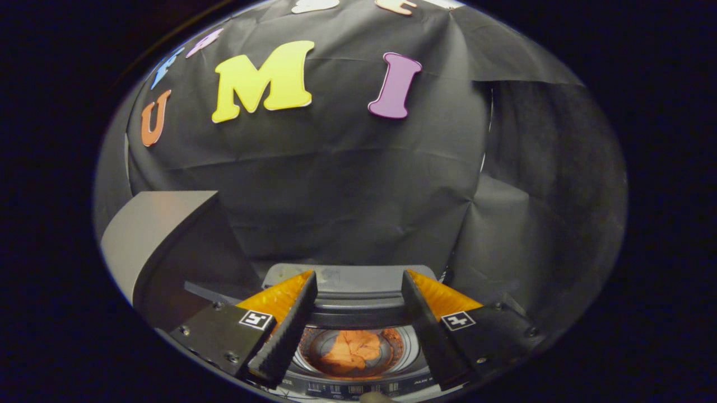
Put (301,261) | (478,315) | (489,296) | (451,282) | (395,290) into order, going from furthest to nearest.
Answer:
(301,261)
(451,282)
(489,296)
(395,290)
(478,315)

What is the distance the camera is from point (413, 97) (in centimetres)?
47.6

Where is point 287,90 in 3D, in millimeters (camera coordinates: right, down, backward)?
(-221, -377, -387)

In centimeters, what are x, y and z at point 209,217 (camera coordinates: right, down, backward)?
(-23.7, 2.4, -20.0)

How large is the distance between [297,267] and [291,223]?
38.5 cm

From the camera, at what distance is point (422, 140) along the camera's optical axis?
21.90 inches

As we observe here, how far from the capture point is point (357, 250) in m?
0.84

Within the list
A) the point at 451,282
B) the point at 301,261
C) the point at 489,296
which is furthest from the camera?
the point at 301,261

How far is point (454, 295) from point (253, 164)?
63.3 centimetres

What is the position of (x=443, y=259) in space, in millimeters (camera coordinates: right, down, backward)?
(357, 284, -712)

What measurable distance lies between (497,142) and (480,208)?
294 millimetres

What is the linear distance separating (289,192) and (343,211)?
22.6cm

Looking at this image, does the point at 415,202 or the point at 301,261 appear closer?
the point at 415,202

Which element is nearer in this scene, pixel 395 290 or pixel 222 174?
pixel 395 290

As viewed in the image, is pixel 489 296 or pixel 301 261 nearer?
pixel 489 296

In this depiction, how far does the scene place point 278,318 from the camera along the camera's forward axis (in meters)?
0.07

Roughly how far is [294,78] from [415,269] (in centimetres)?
66.3

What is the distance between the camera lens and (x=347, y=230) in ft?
2.53

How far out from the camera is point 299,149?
51.8cm

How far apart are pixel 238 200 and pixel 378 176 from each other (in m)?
0.55

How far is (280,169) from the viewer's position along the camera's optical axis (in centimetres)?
54.3

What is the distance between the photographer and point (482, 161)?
0.54 m

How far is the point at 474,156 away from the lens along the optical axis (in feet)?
1.74
